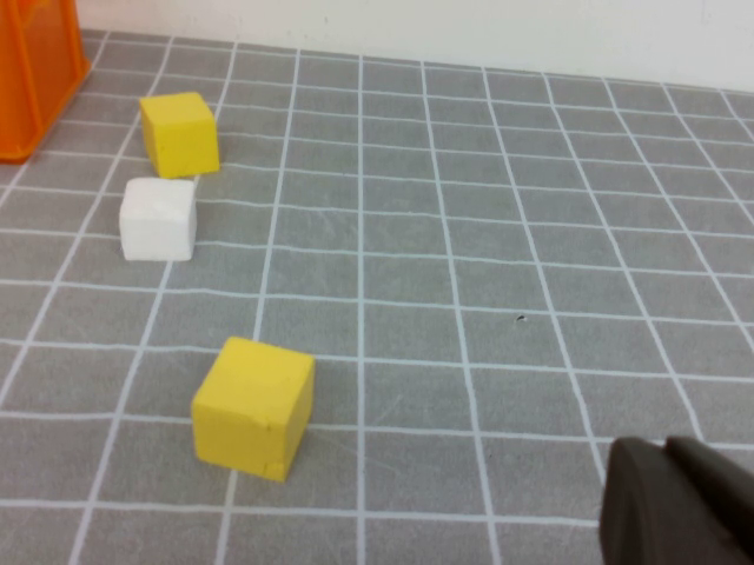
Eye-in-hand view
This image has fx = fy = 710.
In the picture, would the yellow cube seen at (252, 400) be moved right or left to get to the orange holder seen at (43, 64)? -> Left
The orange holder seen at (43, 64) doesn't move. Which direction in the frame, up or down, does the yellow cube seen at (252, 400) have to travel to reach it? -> Up
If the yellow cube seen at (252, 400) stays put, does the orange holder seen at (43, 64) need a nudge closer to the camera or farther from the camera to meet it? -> Closer
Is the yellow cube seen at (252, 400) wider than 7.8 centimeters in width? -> No
